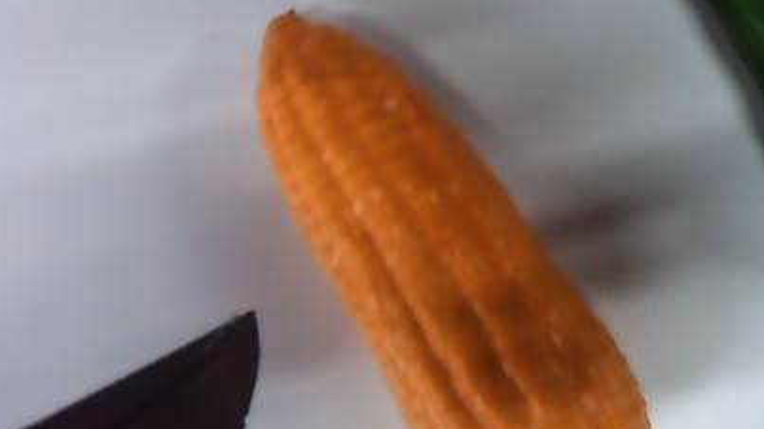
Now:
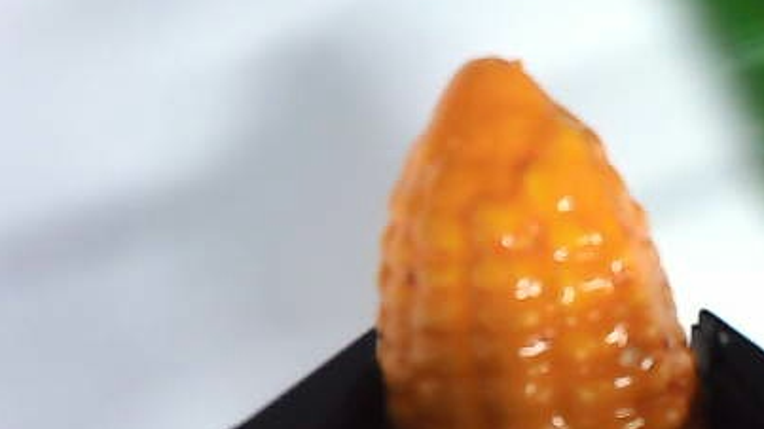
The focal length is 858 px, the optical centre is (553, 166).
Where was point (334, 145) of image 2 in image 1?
hidden
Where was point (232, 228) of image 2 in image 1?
hidden
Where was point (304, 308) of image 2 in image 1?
hidden
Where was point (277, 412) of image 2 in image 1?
on the gripper
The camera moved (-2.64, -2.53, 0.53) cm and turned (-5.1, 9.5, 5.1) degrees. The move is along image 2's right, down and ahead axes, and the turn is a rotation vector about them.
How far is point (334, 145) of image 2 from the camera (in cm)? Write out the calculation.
In image 1: hidden, so can't triangulate
Depth by eye ≈ 21.5 cm
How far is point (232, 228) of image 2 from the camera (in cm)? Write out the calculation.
In image 1: hidden, so can't triangulate
Depth by eye ≈ 21.0 cm
